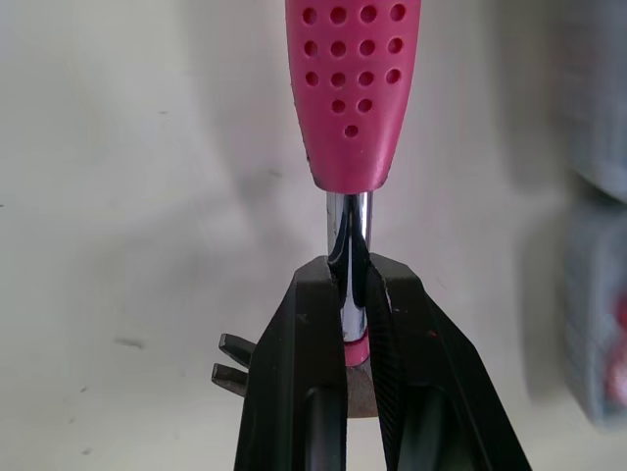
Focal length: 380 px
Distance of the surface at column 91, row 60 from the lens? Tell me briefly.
Close to 89mm.
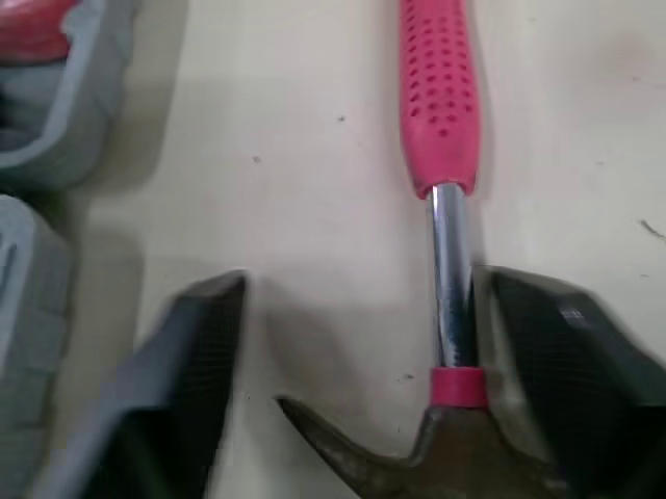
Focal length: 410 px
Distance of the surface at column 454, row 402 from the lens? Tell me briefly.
Close to 83mm.
